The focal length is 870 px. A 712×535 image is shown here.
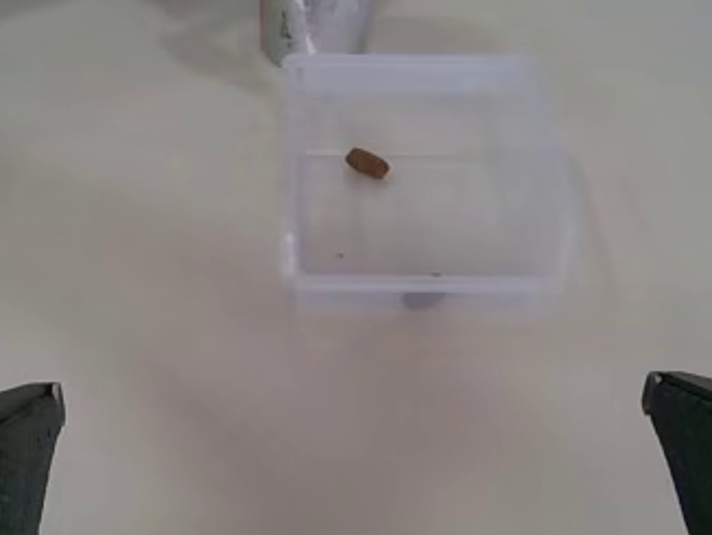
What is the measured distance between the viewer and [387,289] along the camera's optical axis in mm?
304

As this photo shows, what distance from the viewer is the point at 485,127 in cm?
39.5

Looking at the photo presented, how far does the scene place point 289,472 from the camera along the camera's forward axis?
0.879 feet

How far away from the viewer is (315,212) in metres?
0.35

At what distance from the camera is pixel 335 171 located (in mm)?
371

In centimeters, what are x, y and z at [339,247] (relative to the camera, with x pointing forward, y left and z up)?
(34.1, 0.7, 0.8)

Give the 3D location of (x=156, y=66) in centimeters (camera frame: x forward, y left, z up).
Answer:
(41.1, 9.4, 9.5)

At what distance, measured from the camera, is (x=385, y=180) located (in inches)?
14.50

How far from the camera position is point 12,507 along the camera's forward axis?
82mm

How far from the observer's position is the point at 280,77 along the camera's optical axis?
0.41m

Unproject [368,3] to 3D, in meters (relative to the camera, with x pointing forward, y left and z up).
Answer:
(0.400, -0.005, 0.119)

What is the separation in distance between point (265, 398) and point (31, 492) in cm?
19.9

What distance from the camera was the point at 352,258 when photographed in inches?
13.27
